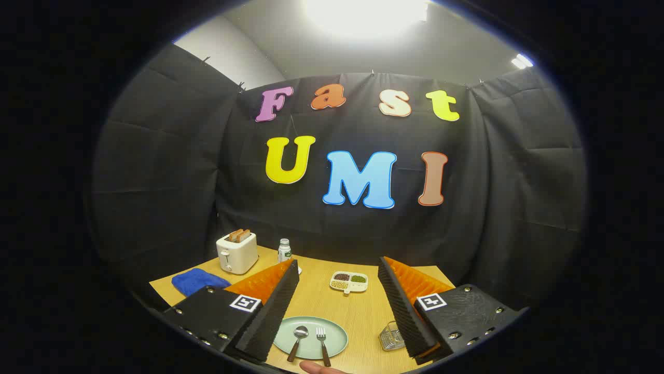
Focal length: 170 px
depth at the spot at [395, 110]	51 cm.
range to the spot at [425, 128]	48 cm.
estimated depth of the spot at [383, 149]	52 cm.
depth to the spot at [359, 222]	55 cm.
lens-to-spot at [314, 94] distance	57 cm.
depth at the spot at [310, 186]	58 cm.
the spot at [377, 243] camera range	54 cm.
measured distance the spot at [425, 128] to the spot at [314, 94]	45 cm.
